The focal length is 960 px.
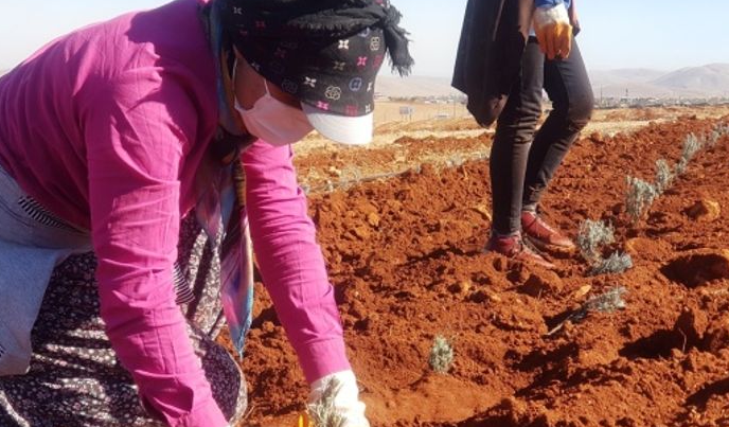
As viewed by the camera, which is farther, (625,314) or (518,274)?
(518,274)

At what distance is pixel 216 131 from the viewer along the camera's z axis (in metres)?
2.16

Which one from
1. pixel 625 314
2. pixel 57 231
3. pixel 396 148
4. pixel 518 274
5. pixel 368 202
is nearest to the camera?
pixel 57 231

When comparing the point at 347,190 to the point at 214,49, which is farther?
the point at 347,190

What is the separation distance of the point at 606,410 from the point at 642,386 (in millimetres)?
187

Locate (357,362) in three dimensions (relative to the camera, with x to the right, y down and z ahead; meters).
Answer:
(-0.02, 0.49, 3.15)

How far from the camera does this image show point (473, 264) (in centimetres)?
402

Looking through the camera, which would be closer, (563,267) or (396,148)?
(563,267)

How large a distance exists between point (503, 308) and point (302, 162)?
6.10 metres

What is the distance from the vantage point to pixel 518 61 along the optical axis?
12.5 feet

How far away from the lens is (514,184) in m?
3.94

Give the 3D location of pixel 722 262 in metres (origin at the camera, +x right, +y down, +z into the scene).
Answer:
(1.34, 0.18, 3.66)

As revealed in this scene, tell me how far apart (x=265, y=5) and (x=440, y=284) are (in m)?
2.17

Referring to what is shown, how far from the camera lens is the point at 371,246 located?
4.98 meters

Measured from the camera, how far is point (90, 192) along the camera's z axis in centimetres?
198

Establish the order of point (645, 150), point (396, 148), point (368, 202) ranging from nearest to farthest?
1. point (368, 202)
2. point (645, 150)
3. point (396, 148)

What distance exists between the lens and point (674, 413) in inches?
95.2

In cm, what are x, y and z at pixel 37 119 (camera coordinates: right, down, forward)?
(-74, -21, 217)

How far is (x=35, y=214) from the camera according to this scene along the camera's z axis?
2341mm

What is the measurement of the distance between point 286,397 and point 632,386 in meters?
1.01

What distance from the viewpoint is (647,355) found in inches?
121

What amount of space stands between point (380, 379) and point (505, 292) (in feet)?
2.78

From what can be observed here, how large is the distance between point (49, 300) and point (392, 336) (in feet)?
4.13
